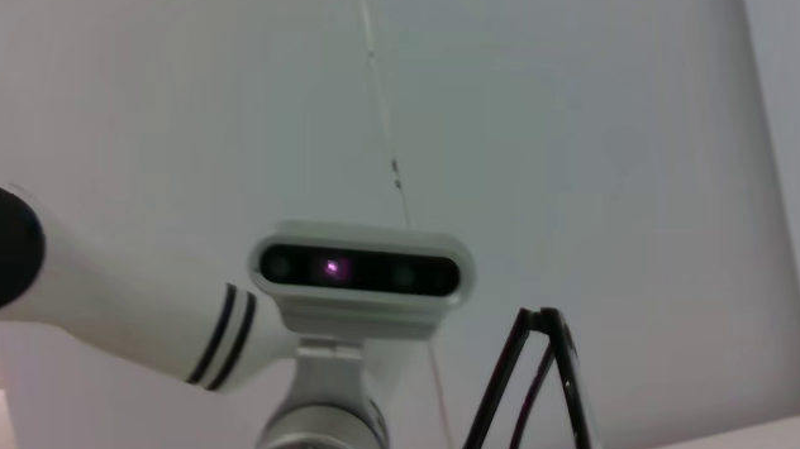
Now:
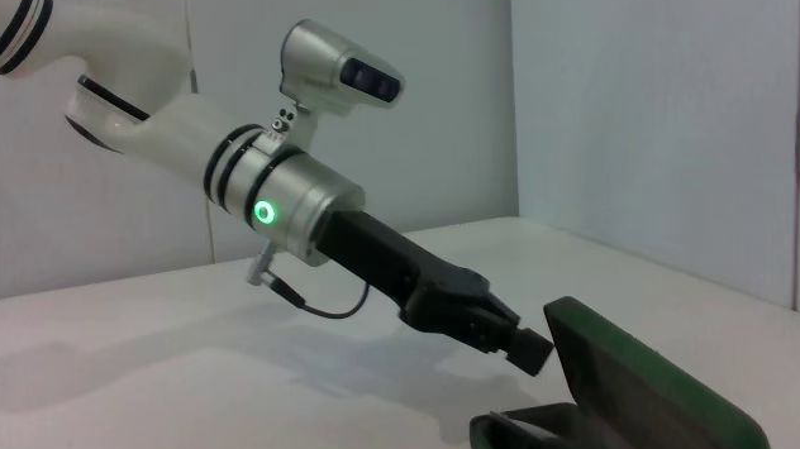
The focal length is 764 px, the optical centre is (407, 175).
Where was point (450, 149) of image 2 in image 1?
[731, 335]
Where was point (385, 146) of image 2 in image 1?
[648, 338]
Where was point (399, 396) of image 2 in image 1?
out of view
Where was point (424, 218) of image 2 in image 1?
[708, 420]
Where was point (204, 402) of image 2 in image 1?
out of view
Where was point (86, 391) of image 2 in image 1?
out of view
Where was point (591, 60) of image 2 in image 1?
out of view
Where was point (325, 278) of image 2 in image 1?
out of view
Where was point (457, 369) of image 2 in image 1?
out of view
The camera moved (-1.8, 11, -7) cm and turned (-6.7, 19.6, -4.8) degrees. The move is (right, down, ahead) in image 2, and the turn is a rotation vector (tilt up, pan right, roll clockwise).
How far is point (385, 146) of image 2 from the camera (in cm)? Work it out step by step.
Same point in image 1: (648, 338)
Lens distortion: small
Without the rotation = (648, 338) rotated by (6.7, -19.6, 4.8) degrees = (367, 248)
Shift in y = 248 - 146 = 102 px
Pixels from centre = 248 - 175 = 73 px
Depth = (focal length * move down - pixels from centre * move ahead) / shift = (764 * 11 - 73 * (-7)) / 102 = (8404 - (-511)) / 102 = 8915 / 102 = 87.4 cm
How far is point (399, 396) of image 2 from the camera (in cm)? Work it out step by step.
Same point in image 1: out of view, so can't triangulate
Depth by eye ~ 49.8 cm
